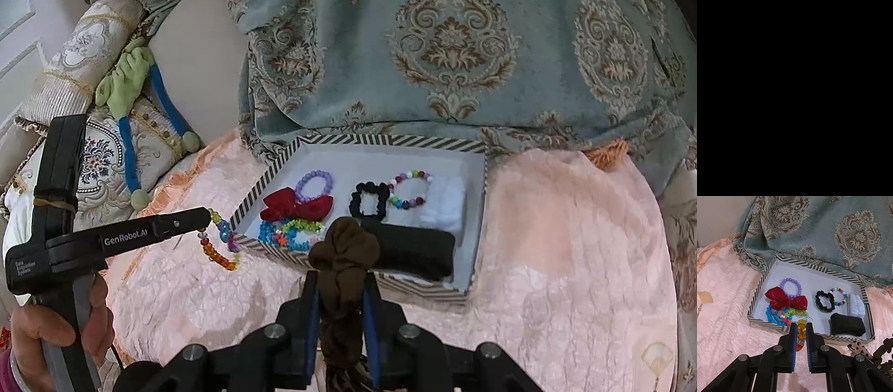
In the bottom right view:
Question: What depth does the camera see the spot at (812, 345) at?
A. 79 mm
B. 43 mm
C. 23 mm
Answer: A

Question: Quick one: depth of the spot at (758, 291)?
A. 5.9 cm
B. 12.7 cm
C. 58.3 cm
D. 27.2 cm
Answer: D

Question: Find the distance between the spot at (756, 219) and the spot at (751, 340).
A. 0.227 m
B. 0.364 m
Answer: B

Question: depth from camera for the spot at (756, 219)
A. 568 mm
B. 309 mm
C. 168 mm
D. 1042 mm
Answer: B

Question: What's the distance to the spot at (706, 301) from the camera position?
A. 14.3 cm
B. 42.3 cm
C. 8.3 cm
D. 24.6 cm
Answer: D

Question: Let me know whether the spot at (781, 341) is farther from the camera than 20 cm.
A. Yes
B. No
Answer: B

